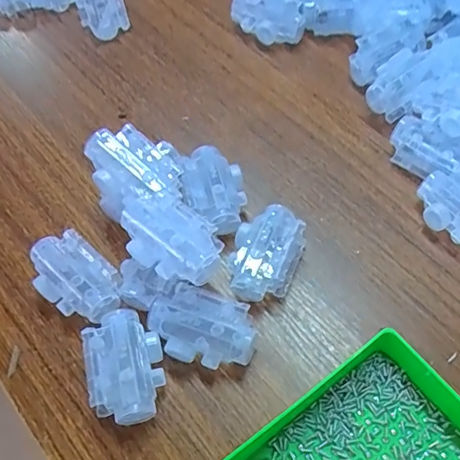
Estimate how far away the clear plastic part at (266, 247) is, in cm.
33.9
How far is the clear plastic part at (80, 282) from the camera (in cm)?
32.5
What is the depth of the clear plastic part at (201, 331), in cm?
31.2
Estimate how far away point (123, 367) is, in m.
0.285
